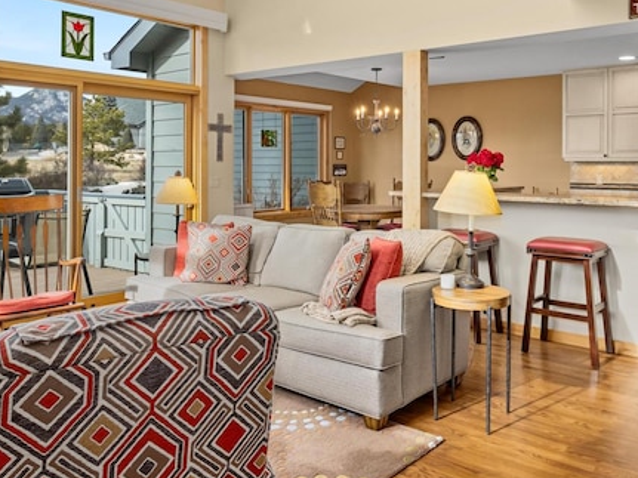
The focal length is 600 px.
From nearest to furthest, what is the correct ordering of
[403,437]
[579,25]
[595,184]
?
[403,437] → [579,25] → [595,184]

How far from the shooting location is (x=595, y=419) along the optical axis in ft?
9.85

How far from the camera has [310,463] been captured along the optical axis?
2.61 m

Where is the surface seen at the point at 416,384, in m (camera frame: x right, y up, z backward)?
(0.51, -0.75, -3.12)

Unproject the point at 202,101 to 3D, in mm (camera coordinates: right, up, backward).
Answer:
(-1173, 1398, -6099)

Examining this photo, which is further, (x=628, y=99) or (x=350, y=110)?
(x=350, y=110)

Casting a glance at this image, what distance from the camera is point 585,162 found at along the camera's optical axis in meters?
6.94

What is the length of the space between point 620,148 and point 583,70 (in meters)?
1.02

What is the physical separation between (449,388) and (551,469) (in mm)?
986

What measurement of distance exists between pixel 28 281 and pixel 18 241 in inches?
11.1

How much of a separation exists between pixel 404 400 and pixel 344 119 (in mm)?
6630

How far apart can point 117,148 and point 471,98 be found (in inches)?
192

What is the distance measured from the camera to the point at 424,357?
124 inches

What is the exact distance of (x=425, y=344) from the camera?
3142mm

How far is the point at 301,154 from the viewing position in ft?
28.1

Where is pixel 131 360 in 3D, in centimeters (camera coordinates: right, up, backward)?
(-29, -19, -98)

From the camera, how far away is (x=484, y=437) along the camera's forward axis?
284 centimetres

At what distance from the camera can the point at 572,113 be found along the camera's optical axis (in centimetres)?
676

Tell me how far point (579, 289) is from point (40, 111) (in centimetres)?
447

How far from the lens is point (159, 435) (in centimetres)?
105

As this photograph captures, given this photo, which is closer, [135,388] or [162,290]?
[135,388]

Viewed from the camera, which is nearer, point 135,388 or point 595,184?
point 135,388

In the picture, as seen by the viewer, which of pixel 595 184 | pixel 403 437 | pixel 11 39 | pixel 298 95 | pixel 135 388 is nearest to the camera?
pixel 135 388
